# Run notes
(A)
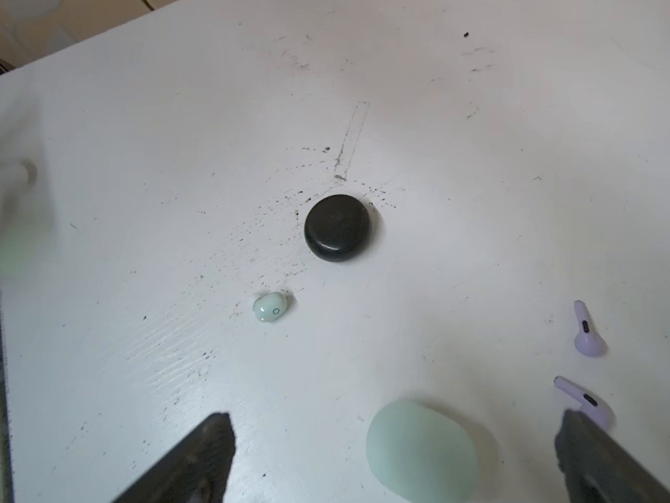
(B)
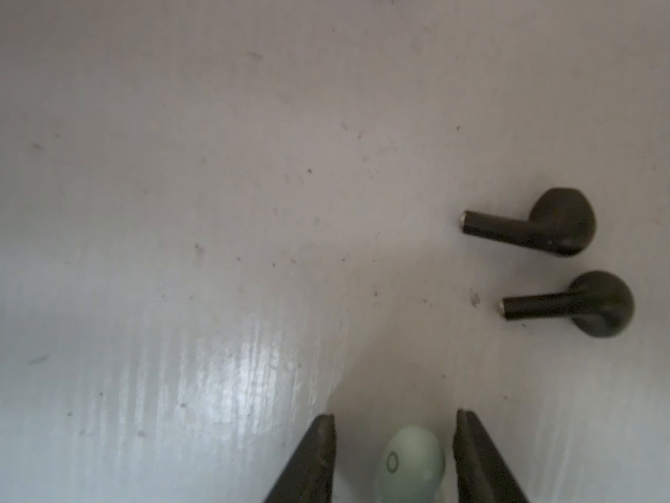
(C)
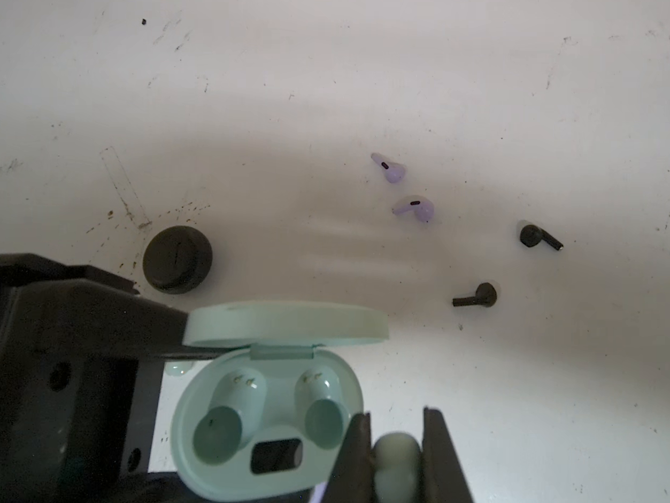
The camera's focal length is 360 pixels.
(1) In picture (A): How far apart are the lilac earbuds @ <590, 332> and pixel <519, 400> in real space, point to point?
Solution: Estimated: 57 millimeters.
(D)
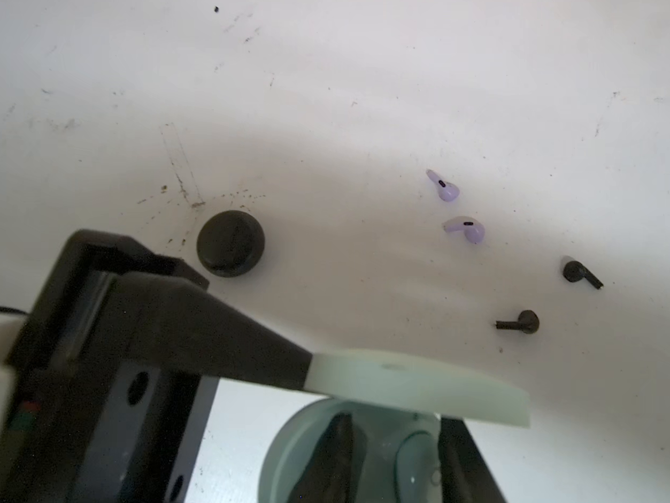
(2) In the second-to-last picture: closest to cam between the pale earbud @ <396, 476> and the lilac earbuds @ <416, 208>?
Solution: It looks like the pale earbud is nearer.
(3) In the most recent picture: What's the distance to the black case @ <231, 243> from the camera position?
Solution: I'd say 288 millimeters.
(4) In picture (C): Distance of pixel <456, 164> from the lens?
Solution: It's 286 millimeters away.
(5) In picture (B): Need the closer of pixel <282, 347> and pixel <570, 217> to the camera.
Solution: Closer: pixel <570, 217>
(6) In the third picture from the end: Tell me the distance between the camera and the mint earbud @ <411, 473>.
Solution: I'd say 91 millimeters.
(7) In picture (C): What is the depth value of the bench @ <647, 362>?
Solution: Estimated at 225 millimeters.
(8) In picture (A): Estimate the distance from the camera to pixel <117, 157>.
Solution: About 362 millimeters.
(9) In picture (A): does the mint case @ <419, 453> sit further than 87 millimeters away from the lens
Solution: yes
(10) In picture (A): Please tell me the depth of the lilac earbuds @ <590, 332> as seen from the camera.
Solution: Looks like 197 millimeters.
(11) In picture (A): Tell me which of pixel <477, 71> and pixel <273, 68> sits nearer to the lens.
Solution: Pixel <477, 71> is the nearer one.
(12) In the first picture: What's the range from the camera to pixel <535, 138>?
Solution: That's 275 millimeters.
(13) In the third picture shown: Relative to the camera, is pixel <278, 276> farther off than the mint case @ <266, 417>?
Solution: yes
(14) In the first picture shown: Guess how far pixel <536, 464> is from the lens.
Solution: About 190 millimeters from the camera.
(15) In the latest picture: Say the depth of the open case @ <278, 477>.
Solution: Close to 94 millimeters.
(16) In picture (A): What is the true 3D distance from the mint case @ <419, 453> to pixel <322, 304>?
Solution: approx 105 millimeters
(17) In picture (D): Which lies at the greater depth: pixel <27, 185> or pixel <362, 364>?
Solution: It's pixel <27, 185>.
